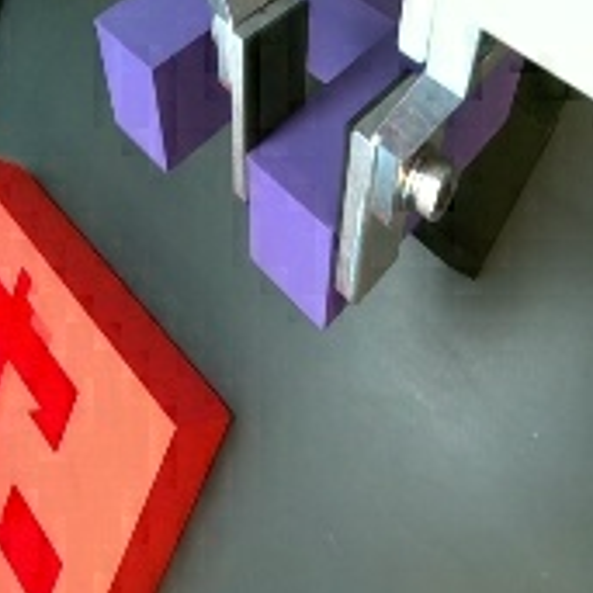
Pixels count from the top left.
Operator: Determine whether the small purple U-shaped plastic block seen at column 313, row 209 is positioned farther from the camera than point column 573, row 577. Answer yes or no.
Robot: no
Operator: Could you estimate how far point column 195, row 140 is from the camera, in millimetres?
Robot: around 198 millimetres
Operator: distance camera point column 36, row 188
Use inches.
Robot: around 15.0 inches
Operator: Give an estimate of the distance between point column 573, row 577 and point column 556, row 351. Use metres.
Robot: around 0.072 metres
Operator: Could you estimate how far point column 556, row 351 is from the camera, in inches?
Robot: around 9.3 inches
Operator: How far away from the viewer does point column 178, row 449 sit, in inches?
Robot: around 10.8 inches
